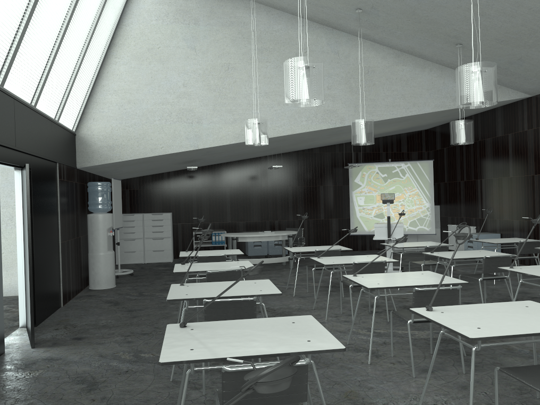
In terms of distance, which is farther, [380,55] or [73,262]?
[380,55]

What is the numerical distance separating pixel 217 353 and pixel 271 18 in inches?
279

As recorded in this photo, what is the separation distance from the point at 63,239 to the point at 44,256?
827 mm

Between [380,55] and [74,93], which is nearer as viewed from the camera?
[74,93]

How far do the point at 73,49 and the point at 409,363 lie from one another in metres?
5.58

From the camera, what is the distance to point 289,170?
12.2 m

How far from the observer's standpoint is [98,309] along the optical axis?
6.27m

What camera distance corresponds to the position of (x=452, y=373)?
146 inches

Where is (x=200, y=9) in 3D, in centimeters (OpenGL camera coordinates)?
(-117, 327, -799)

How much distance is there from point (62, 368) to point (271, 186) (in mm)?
8494

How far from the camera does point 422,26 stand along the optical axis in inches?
294

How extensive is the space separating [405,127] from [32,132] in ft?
26.5

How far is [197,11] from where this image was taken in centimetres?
797

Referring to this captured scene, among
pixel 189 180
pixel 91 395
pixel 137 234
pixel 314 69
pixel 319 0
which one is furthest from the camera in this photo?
pixel 189 180

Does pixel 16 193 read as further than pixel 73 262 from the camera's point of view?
No

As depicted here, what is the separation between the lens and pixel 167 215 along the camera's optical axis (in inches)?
437

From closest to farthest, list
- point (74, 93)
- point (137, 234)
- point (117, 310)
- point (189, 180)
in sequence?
point (117, 310) → point (74, 93) → point (137, 234) → point (189, 180)

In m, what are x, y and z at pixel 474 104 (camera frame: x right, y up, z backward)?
(1.97, 0.94, -4.53)

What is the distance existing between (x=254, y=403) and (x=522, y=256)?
6790 mm

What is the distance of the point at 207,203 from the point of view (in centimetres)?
1186

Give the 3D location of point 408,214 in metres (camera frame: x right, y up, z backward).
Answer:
(3.36, -0.29, -11.44)

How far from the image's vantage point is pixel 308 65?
13.2ft

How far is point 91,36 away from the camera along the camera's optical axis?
21.8 feet
